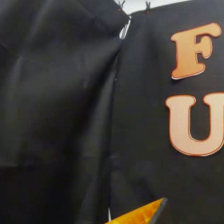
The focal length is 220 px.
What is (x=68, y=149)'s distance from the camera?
37.81 inches

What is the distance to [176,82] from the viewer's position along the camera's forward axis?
969 millimetres

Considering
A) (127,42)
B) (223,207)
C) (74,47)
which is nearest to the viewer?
(223,207)

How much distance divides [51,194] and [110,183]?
350 millimetres

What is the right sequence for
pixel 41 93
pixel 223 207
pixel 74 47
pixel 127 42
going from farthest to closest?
pixel 127 42
pixel 74 47
pixel 41 93
pixel 223 207

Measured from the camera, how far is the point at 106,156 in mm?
1092

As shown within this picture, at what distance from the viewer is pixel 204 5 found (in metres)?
1.033

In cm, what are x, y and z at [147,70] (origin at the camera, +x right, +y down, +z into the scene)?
(17.5, -24.2, 110.3)

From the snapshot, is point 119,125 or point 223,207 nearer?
point 223,207

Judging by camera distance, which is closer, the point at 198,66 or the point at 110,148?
the point at 198,66

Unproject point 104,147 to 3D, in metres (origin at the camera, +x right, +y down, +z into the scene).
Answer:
(-0.043, 0.196, 1.087)

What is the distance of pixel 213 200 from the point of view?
2.421 feet

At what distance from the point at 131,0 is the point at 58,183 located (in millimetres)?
1963

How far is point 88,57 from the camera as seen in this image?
111.9 cm

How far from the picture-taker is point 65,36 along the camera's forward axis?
1.005 metres

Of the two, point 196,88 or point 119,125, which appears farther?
point 119,125

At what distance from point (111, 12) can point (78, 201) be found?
46.28 inches

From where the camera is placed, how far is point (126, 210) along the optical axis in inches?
39.34

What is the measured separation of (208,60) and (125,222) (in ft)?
3.093

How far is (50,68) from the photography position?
0.935 m

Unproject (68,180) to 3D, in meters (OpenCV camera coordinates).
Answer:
(-0.226, 0.329, 0.935)

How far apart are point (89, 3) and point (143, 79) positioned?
1.963 ft

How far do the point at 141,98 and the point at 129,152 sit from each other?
0.302m
